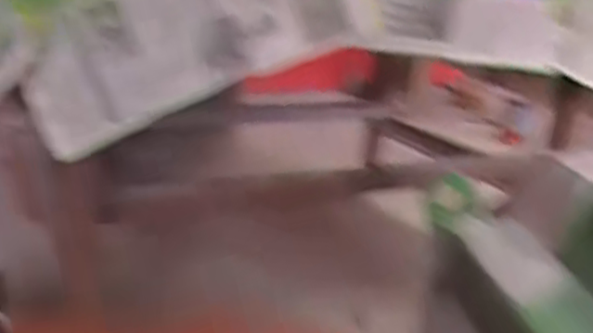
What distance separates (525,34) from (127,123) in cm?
85.3

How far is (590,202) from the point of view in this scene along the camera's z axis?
22.67 inches

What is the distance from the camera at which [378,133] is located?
229.8 centimetres

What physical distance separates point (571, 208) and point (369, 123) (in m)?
1.726

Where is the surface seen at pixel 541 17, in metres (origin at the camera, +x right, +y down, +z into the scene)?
(0.508, -0.310, 1.453)

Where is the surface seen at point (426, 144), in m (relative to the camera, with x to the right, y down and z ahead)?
(0.403, -0.069, 2.190)

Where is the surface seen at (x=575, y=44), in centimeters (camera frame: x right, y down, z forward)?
(60.0, -26.3, 150.9)

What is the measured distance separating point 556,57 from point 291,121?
98.8 centimetres

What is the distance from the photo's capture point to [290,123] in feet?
7.566

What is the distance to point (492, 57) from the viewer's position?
1.453 meters

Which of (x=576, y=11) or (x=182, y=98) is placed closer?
(x=182, y=98)

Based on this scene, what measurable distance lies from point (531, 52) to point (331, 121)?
0.943 metres

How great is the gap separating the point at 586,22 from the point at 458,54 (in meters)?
0.322

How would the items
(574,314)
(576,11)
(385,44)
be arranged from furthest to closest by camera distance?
(576,11), (385,44), (574,314)

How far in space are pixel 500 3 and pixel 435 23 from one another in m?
0.174

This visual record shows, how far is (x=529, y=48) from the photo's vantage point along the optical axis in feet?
4.847

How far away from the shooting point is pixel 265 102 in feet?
7.693

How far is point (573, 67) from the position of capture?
153.3 cm

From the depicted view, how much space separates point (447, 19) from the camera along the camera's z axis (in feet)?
4.371

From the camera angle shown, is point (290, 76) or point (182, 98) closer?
point (182, 98)

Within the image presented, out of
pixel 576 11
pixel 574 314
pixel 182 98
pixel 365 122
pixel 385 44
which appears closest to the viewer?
pixel 574 314

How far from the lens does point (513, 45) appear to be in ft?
4.790
